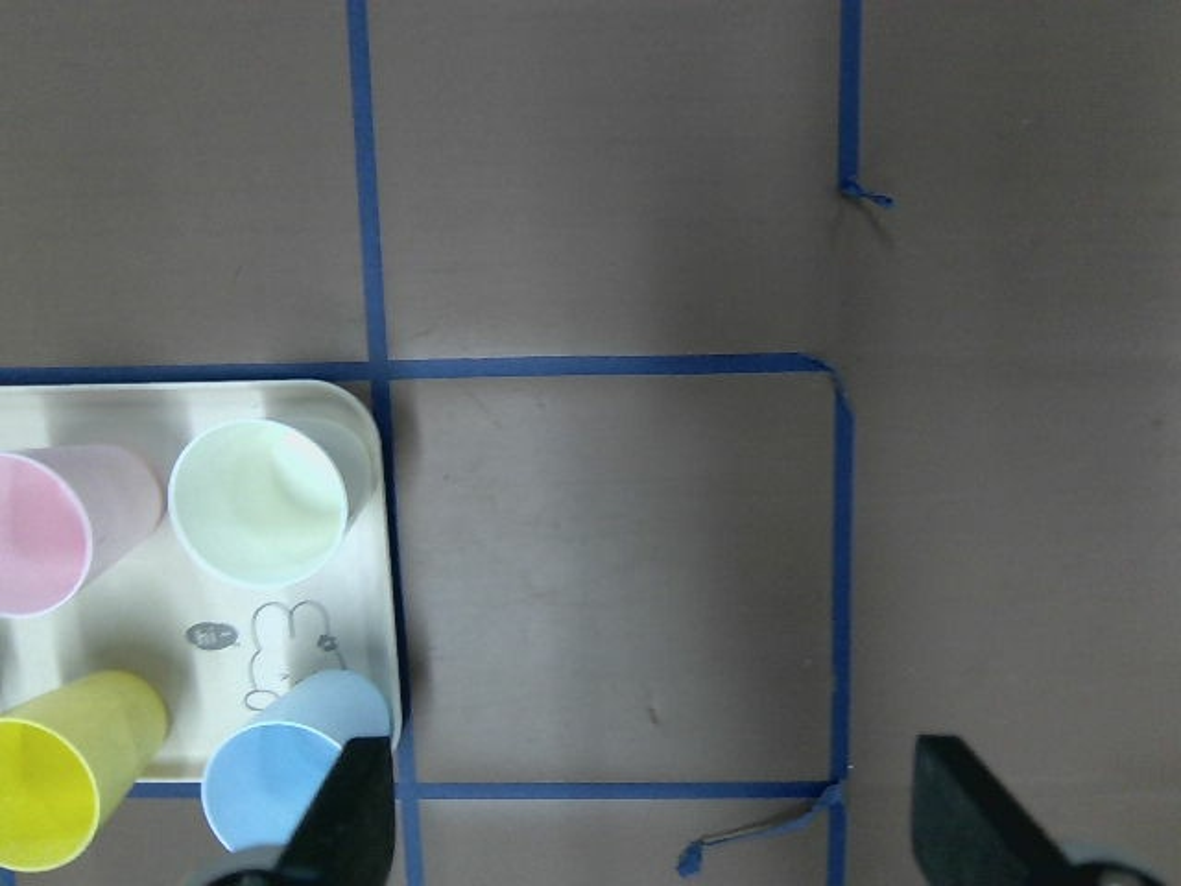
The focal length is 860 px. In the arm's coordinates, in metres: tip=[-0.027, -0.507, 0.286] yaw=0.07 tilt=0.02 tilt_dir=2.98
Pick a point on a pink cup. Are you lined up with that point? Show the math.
Pink cup: at (76, 488)
Spot straight below the gripper: (633, 494)
Error right in the image ≈ -0.247 m
Error up in the image ≈ 0.021 m
Image right, in the arm's axes = (cos(yaw), sin(yaw)) = (cos(0.07), sin(0.07)) = (0.998, 0.070)
Image up, in the arm's axes = (-sin(yaw), cos(yaw)) = (-0.070, 0.998)
Move = error right × image right + error up × image up = -0.247 × (0.998, 0.070) + 0.021 × (-0.070, 0.998) = (-0.248, 0.004) m
Target = tip + move = (-0.027, -0.507) + (-0.248, 0.004) = (-0.275, -0.503) m
Length of the move = √((-0.248)² + 0.004²) = 0.248 m
Lined up (within 0.02 m)? 0.248 ≥ 0.02, so no
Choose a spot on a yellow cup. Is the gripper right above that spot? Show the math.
Yellow cup: at (80, 742)
Spot straight below the gripper: (633, 494)
Error right in the image ≈ -0.261 m
Error up in the image ≈ -0.100 m
Image right, in the arm's axes = (cos(yaw), sin(yaw)) = (cos(0.07), sin(0.07)) = (0.998, 0.070)
Image up, in the arm's axes = (-sin(yaw), cos(yaw)) = (-0.070, 0.998)
Move = error right × image right + error up × image up = -0.261 × (0.998, 0.070) + (-0.100) × (-0.070, 0.998) = (-0.253, -0.118) m
Target = tip + move = (-0.027, -0.507) + (-0.253, -0.118) = (-0.280, -0.625) m
Length of the move = √((-0.253)² + (-0.118)²) = 0.279 m
Lined up (within 0.02 m)? 0.279 ≥ 0.02, so no
